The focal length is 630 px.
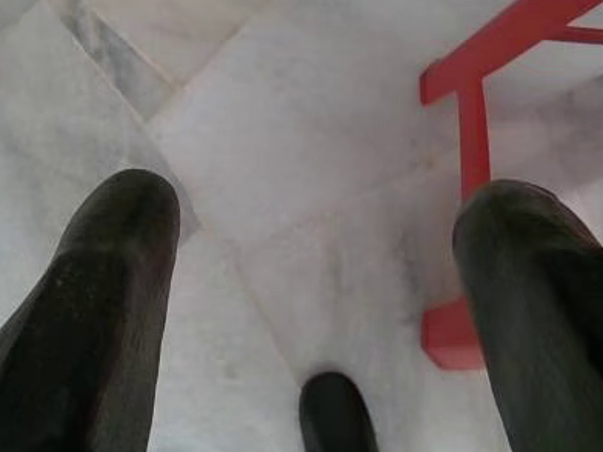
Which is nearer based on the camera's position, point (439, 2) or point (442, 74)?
point (442, 74)

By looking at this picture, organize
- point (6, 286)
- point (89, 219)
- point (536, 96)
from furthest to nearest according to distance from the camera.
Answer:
point (536, 96) → point (6, 286) → point (89, 219)

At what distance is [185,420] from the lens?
63.8 centimetres

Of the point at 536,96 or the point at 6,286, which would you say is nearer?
the point at 6,286

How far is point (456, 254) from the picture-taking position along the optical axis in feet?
0.36

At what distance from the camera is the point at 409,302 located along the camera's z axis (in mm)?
671

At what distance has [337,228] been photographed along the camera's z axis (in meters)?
0.68

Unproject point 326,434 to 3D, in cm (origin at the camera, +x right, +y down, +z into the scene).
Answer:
(2.4, 19.9, 61.6)

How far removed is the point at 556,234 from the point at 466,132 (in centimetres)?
53.0

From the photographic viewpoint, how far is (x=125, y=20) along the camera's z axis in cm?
69.2

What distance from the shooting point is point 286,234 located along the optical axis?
67.1cm

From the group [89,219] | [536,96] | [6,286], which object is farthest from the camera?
[536,96]

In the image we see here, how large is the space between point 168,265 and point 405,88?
641mm

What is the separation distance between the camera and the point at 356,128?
2.278 ft

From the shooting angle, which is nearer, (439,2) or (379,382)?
(379,382)

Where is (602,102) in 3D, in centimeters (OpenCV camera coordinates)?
(34.4, -14.3, 72.2)

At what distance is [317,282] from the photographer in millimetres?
667

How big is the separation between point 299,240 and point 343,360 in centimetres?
13.2

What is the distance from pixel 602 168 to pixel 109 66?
1.848ft

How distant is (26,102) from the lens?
0.67 metres

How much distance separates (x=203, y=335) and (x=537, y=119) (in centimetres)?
44.0

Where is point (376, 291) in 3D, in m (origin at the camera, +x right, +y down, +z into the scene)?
(0.078, 0.068, 0.670)

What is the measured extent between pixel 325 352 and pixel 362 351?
0.04 meters
